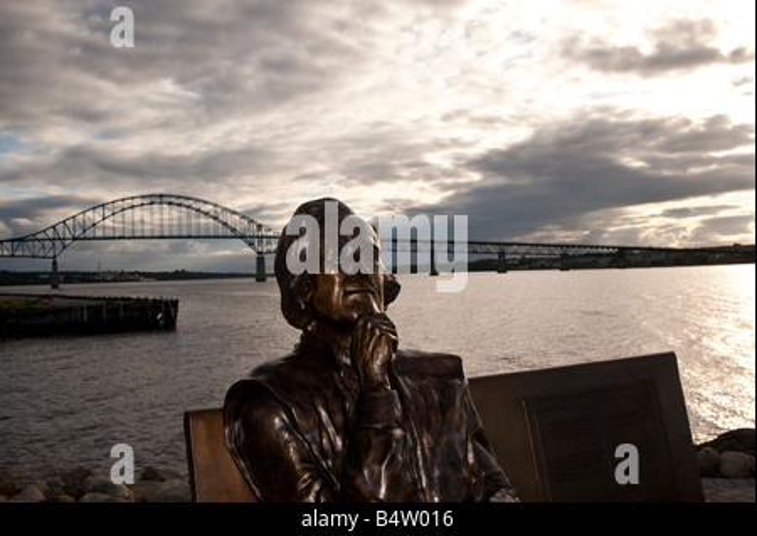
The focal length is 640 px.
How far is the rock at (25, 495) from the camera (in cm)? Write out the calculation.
Endpoints: (10, 499), (45, 499)
True size ≈ 39.0 cm
Size in pixels = 45 − 10 = 35 px
Depth = focal length × true size / size in pixels = 640 × 39.0 / 35 = 713.1 cm
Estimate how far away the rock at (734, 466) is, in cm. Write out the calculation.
Endpoints: (719, 465), (755, 465)
True size ≈ 36.4 cm
Size in pixels = 755 − 719 = 36 px
Depth = focal length × true size / size in pixels = 640 × 36.4 / 36 = 647.1 cm
